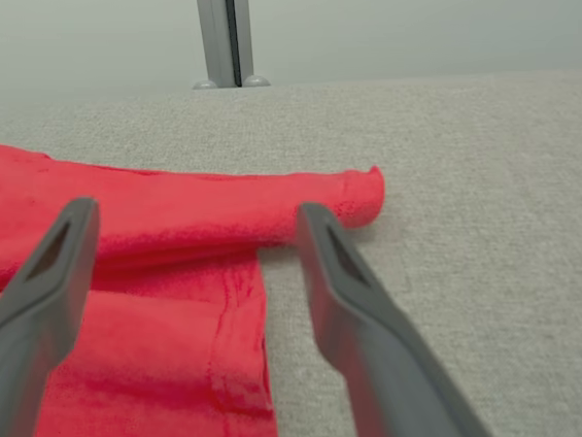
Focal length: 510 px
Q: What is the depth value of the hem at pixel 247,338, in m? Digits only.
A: 0.162
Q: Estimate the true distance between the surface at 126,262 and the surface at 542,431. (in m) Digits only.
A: 0.156
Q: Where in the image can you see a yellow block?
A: Not in frame.
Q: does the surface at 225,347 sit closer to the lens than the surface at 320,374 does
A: Yes.
